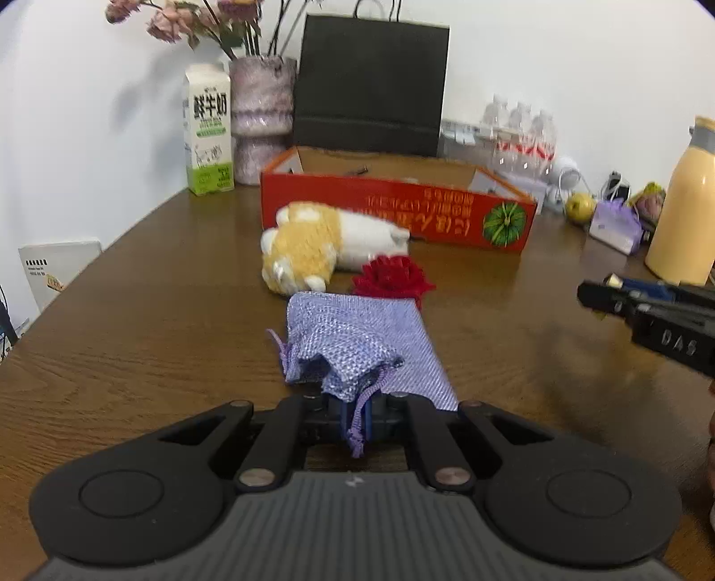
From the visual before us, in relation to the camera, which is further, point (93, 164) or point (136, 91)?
point (93, 164)

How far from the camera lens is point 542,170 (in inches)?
24.41

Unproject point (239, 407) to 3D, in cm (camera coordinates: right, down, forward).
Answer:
(-3.5, 3.2, 9.2)

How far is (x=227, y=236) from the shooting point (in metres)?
0.361

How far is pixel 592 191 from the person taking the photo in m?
0.693

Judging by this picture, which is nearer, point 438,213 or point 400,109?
point 438,213

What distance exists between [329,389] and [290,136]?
0.541 metres

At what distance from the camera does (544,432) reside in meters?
0.073

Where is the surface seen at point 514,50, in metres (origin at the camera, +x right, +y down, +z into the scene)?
(0.347, -0.542, 0.515)

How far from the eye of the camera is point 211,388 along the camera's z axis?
0.178 meters

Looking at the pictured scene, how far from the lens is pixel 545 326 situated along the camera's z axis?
0.254 m

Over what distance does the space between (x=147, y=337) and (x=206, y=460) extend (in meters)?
0.187

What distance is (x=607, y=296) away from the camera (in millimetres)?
157

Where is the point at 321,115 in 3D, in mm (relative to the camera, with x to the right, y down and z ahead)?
(-59, -311, 506)

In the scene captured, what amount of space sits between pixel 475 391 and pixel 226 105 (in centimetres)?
54.2

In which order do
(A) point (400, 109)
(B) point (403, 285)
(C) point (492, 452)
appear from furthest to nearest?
(A) point (400, 109) > (B) point (403, 285) > (C) point (492, 452)

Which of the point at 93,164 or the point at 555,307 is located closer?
the point at 555,307

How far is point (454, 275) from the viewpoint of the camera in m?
0.316

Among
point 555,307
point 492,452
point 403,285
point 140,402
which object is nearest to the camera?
point 492,452

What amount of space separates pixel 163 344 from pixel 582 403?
0.957 ft

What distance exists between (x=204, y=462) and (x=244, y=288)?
0.224 m

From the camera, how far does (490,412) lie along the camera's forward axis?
89mm

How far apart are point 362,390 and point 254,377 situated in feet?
0.310
